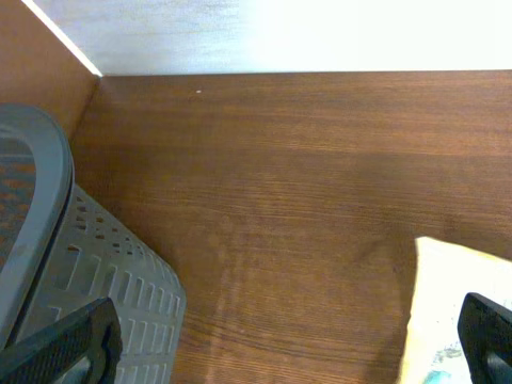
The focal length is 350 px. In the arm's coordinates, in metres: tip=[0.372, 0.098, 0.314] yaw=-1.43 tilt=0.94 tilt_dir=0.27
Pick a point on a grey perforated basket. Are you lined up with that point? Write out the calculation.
Grey perforated basket: at (45, 245)
Going straight down, the gripper lands at: (339, 356)
Offset right in the image ≈ -0.135 m
Offset up in the image ≈ 0.040 m
Image right, in the arm's axes = (cos(yaw), sin(yaw)) = (cos(-1.43), sin(-1.43)) = (0.140, -0.990)
Image up, in the arm's axes = (-sin(yaw), cos(yaw)) = (0.990, 0.140)
Move = offset right × image right + offset up × image up = -0.135 × (0.140, -0.990) + 0.040 × (0.990, 0.140) = (0.021, 0.139) m
Target = tip + move = (0.372, 0.098) + (0.021, 0.139) = (0.393, 0.237) m
Distance to move = √(0.021² + 0.139²) = 0.141 m
Lined up (within 0.02 m)? 0.141 ≥ 0.02, so no
